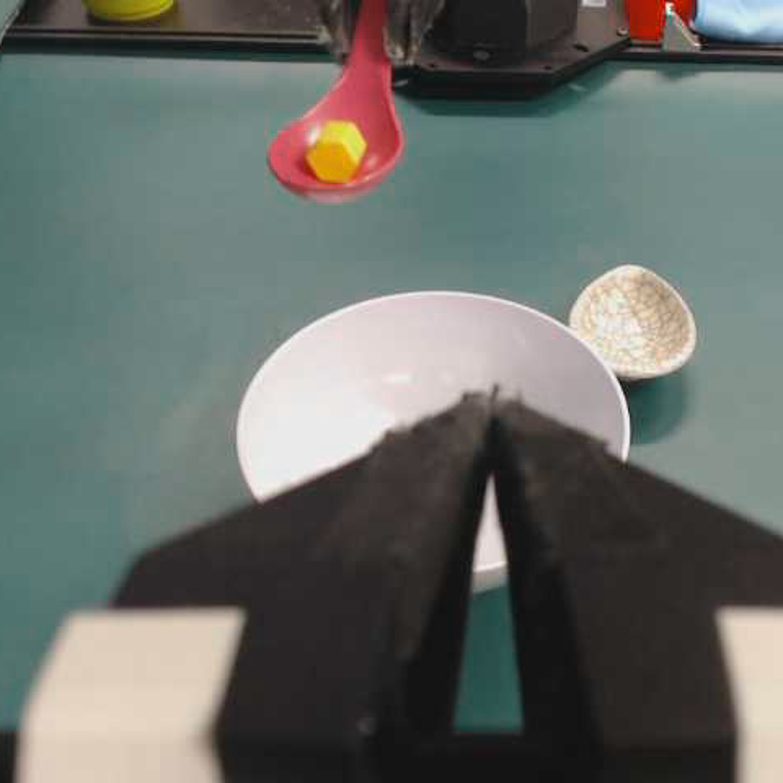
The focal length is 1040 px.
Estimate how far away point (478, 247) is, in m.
0.61
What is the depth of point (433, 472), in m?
0.09
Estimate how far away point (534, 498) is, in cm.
8.1
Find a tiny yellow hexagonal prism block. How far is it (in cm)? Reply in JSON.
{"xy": [336, 152], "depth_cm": 32.1}
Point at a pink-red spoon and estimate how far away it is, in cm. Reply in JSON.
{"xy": [366, 90], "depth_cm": 32.8}
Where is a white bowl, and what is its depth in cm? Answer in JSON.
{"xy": [353, 393], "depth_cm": 48.2}
